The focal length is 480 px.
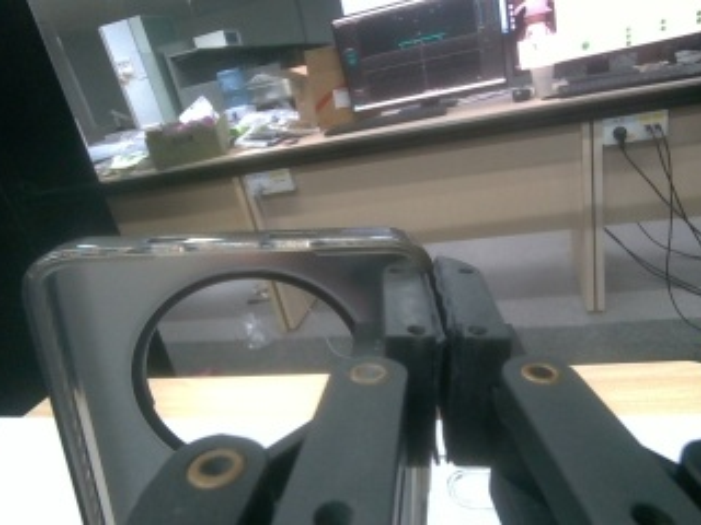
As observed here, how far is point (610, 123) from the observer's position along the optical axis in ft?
4.424

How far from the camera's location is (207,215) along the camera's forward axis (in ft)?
6.123

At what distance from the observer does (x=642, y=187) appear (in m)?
1.374

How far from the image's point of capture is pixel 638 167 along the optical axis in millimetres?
1356

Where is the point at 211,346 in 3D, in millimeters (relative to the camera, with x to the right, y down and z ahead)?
(-577, 353, 2032)

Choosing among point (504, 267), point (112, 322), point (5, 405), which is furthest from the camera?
point (504, 267)

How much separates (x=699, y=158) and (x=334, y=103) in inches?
48.92

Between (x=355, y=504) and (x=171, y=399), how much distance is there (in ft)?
1.955

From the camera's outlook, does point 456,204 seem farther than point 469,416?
Yes

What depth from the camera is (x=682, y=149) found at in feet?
4.213

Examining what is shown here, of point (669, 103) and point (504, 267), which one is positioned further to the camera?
point (504, 267)

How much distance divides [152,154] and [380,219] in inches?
33.66

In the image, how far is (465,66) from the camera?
1699 millimetres

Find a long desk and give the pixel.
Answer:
(445, 121)

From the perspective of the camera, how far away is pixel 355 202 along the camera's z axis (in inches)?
66.92

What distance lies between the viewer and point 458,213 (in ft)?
5.373

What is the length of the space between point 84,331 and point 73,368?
1.2 centimetres

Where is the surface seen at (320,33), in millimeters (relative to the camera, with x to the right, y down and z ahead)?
(-119, -946, 1976)
